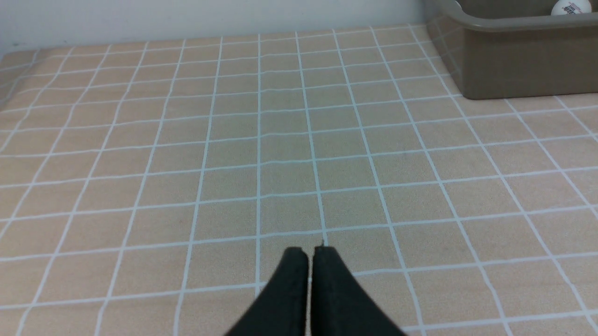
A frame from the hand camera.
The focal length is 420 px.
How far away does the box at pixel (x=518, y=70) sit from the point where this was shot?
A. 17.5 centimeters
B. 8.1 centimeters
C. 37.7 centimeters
C. 37.7 centimeters
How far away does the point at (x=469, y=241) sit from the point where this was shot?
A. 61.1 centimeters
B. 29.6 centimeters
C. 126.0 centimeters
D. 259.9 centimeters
B. 29.6 centimeters
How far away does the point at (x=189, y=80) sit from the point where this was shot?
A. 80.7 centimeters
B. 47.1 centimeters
B. 47.1 centimeters
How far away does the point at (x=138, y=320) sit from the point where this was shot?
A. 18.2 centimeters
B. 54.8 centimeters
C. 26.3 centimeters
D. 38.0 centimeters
C. 26.3 centimeters
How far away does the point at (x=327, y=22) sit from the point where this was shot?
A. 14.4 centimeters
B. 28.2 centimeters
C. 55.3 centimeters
C. 55.3 centimeters
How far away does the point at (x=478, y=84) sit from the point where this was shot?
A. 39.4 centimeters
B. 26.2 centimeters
A. 39.4 centimeters
